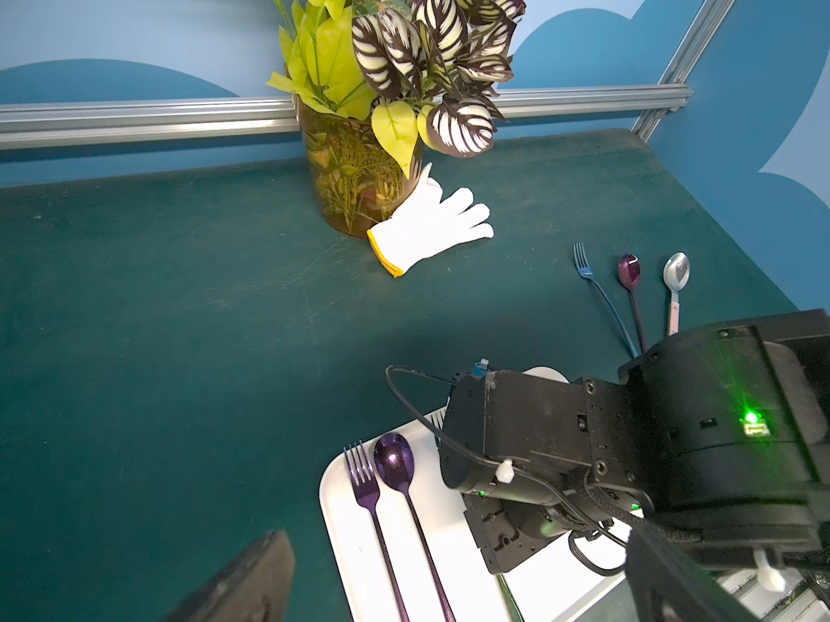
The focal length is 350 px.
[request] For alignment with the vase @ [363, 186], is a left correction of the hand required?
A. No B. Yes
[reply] B.
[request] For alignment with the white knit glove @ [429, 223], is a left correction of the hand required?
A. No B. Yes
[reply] B.
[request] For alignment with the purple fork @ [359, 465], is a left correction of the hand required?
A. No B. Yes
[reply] B.
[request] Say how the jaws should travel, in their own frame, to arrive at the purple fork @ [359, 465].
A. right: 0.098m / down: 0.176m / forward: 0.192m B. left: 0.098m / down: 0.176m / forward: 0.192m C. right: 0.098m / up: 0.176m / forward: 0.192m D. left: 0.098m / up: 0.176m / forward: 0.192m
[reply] B.
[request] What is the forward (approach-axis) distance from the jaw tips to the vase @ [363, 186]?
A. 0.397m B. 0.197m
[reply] A.
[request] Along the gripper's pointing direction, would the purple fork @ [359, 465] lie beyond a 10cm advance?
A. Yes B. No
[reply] A.
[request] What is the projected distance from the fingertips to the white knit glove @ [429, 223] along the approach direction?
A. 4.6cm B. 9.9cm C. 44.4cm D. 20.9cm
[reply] C.
